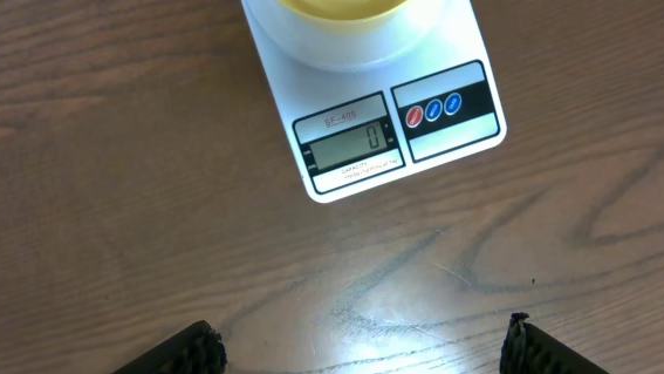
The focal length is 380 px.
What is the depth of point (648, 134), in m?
0.290
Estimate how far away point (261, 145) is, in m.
0.288
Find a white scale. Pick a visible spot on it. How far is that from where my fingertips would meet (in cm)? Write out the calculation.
Where the fingertips would meet: pixel (359, 346), depth ≈ 9.5 cm
White scale: pixel (390, 110), depth ≈ 26.7 cm
Ahead = object depth − fingertip depth = 26.7 − 9.5 = 17.2 cm
Right of the fingertips ≈ 2.0 cm
Down from the fingertips ≈ -10.4 cm
Straight-line distance = √(ahead² + right² + down²) = √(17.2² + 2.0² + (-10.4)²) = 20.2 cm
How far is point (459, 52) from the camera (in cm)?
26.5
